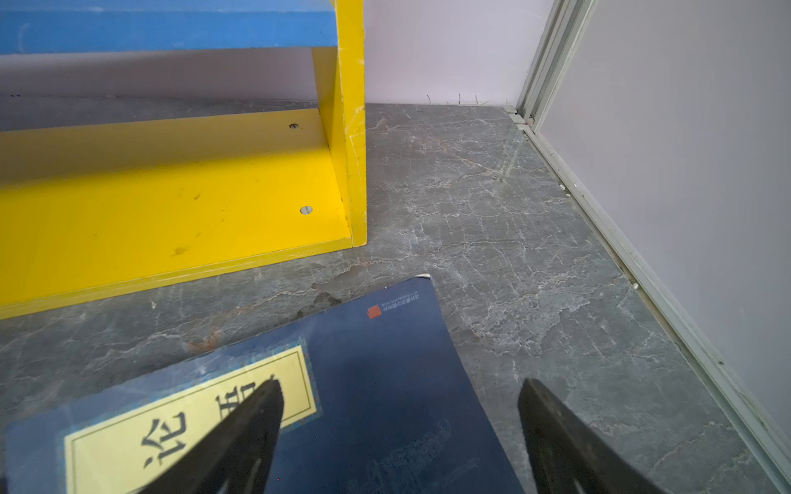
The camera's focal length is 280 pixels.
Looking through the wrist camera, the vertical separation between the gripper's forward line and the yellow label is 0.039 metres down.
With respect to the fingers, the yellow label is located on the left.
